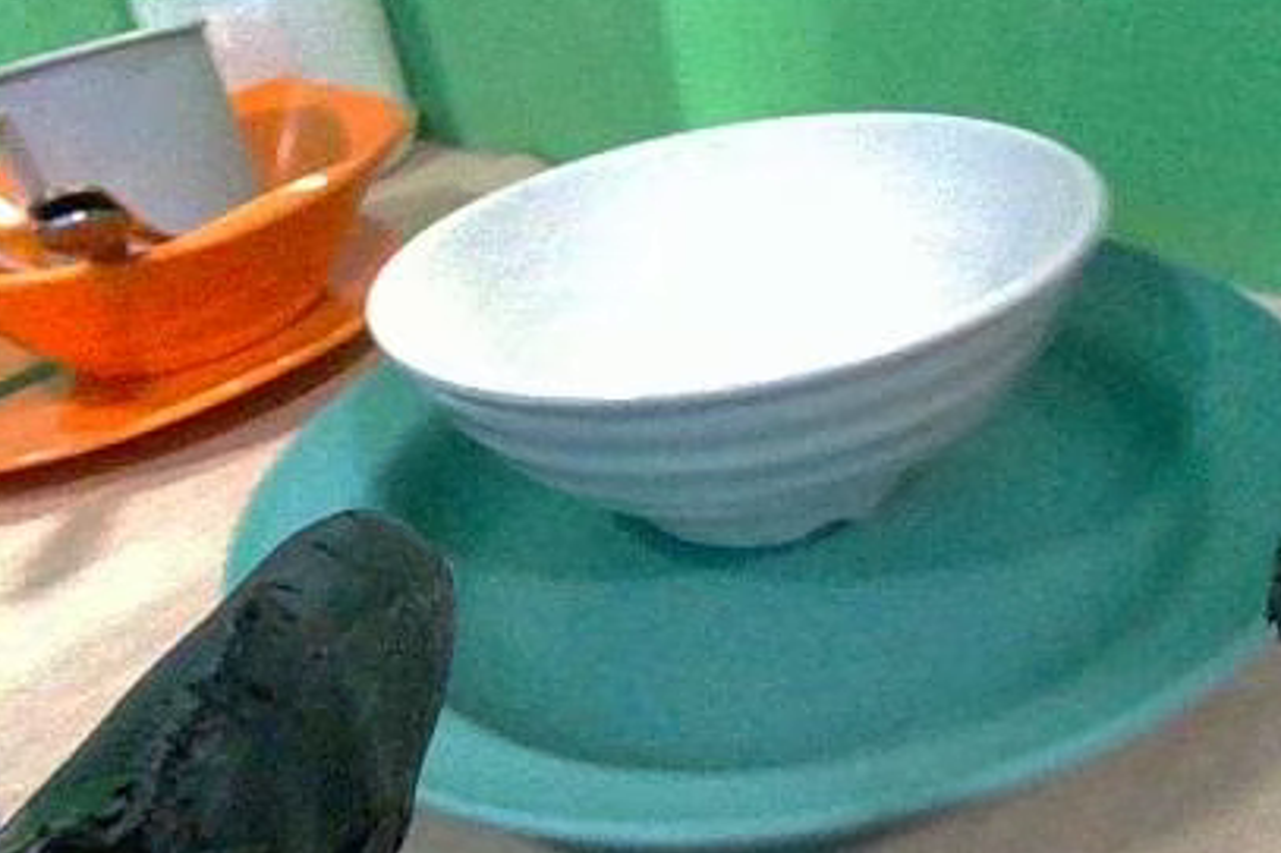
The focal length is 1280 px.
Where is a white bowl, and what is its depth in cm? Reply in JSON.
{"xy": [734, 306], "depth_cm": 32.5}
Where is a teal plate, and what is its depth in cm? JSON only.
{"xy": [1030, 577], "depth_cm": 23.8}
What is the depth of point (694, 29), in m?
0.46
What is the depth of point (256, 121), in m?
0.47
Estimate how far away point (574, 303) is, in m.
0.32
